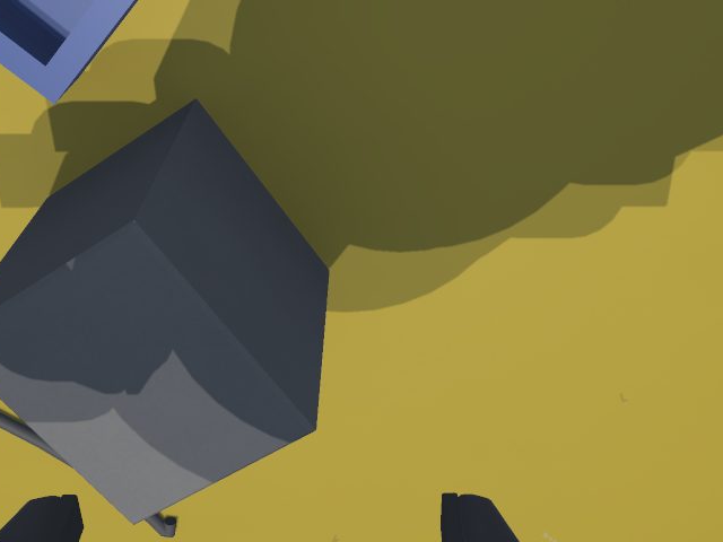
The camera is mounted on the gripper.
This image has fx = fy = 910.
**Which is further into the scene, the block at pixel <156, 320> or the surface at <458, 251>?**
My answer is the surface at <458, 251>.

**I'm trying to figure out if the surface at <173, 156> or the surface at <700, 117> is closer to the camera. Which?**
Looks like the surface at <173, 156>.

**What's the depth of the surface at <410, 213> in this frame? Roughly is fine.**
Somewhere near 19 cm.

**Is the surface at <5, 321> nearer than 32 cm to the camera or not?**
yes

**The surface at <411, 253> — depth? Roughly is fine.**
Looks like 20 cm.

